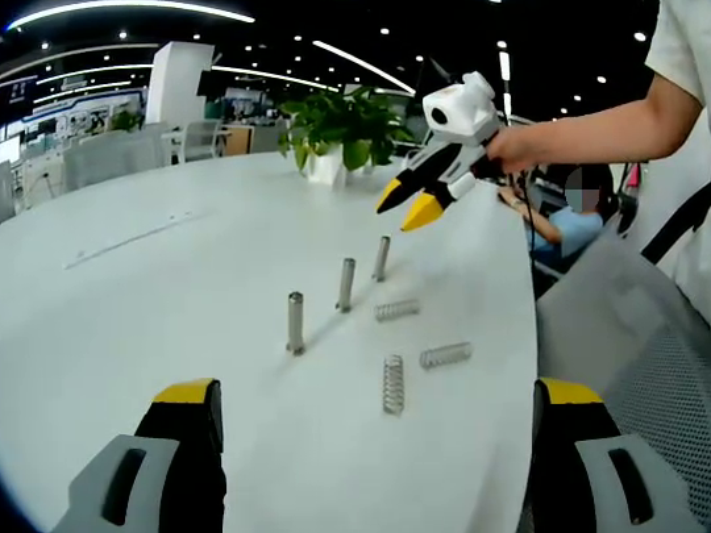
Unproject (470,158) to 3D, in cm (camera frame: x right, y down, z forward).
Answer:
(12.6, -12.0, 27.4)

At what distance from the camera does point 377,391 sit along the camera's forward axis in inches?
8.14

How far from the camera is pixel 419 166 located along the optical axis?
32.1 cm

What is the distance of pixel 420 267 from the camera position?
0.406 m

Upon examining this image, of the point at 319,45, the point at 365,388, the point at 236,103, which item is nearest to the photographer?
the point at 365,388

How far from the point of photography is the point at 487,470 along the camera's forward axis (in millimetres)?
144

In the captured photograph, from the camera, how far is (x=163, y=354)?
193 mm

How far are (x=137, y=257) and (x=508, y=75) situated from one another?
5.629 m

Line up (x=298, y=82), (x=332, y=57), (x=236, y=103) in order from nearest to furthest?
(x=332, y=57) → (x=236, y=103) → (x=298, y=82)

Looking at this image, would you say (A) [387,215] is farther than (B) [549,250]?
No

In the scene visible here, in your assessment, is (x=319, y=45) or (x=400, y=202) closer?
(x=400, y=202)

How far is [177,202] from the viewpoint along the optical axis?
508 millimetres

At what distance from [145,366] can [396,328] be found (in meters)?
0.245

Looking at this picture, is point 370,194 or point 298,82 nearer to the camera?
point 370,194

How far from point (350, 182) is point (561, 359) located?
74.5cm

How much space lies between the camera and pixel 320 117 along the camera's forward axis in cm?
64.7

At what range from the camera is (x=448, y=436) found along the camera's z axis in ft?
0.566

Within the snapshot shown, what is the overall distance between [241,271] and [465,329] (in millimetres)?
273

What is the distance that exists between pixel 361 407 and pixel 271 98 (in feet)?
23.141

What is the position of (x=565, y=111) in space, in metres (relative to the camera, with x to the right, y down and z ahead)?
(4.288, -3.249, 3.881)

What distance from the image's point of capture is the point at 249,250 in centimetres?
37.6

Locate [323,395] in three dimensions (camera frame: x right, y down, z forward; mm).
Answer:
(-26, 98, 196)

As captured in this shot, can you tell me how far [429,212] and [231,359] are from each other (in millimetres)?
246
